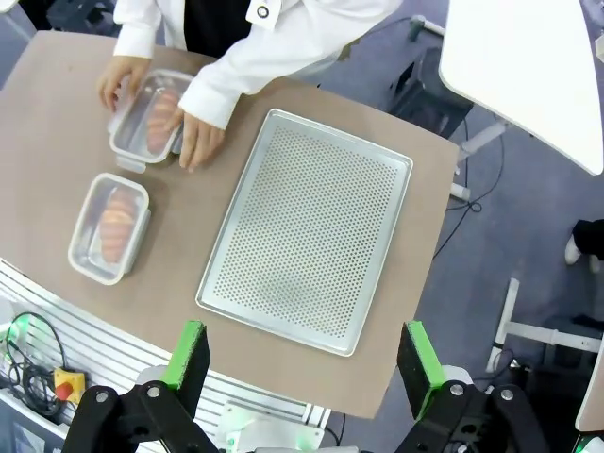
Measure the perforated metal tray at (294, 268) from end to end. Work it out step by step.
Physical size ~ 41.0 cm
Endpoints: (272, 332), (341, 132)
Size in the image = sqrt((341 - 272)**2 + (332 - 132)**2) = 212 px
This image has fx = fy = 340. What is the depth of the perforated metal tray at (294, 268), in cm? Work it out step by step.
Depth = focal length * physical size / size in the image = 340 * 41.0 / 212 = 65.8 cm
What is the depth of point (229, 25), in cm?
62.9
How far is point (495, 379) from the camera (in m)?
1.53
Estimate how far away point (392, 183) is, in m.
0.66
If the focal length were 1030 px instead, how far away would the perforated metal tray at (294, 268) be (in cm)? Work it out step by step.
Depth = focal length * physical size / size in the image = 1030 * 41.0 / 212 = 199.2 cm
